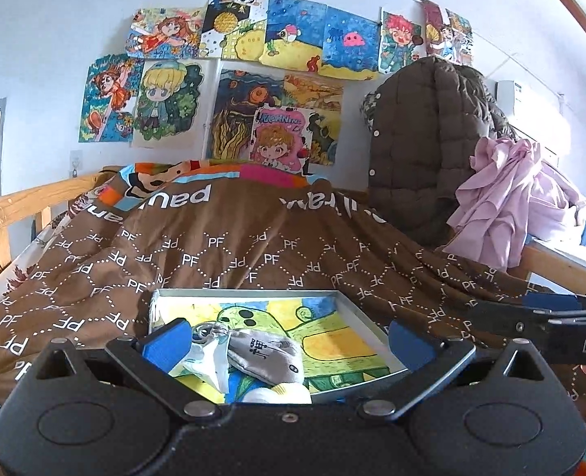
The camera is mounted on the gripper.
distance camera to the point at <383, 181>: 97.9 centimeters
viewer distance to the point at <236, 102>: 110.0 centimeters
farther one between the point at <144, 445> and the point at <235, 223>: the point at <235, 223>
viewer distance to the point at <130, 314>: 38.1 centimeters
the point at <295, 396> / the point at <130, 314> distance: 26.6 centimeters
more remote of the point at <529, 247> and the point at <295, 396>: the point at <529, 247>
